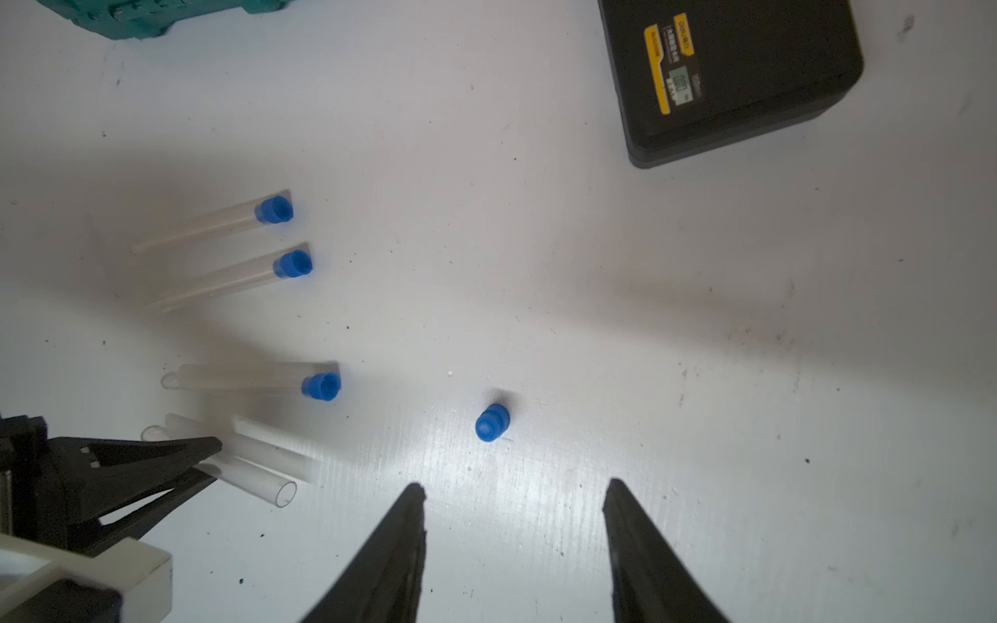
(1) With the camera as the reference point, is the blue stopper at x=321, y=386 farther or closer than the black case at x=745, y=75?
1) closer
2) farther
Solution: 2) farther
(2) In the wrist camera image, does the blue stopper at x=321, y=386 need to be moved right or left to be at the black case at x=745, y=75?
1) left
2) right
Solution: 2) right
(3) In the picture, would the loose stopper at x=491, y=423 be moved right or left to get to the black case at x=745, y=75?
1) right
2) left
Solution: 1) right
(4) Within the camera frame, is the black case at x=745, y=75 situated up or down from the blue stopper at x=321, y=386?
1) up
2) down
Solution: 1) up
